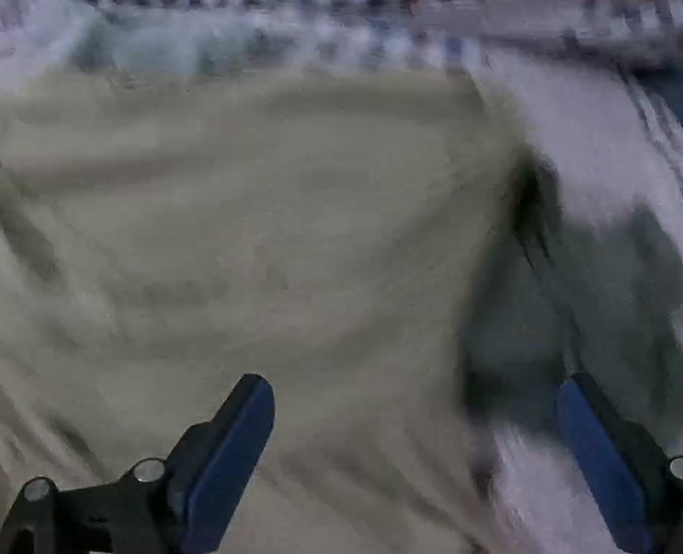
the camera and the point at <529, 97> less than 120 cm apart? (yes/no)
yes
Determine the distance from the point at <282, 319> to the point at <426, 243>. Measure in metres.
About 0.088 m, straight-line.
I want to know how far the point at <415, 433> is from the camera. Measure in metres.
0.217 m, roughly.
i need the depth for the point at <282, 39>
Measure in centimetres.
45.0 cm, roughly.
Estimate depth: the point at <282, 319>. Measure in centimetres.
23.9 cm.
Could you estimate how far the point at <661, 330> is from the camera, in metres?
The depth is 0.214 m.
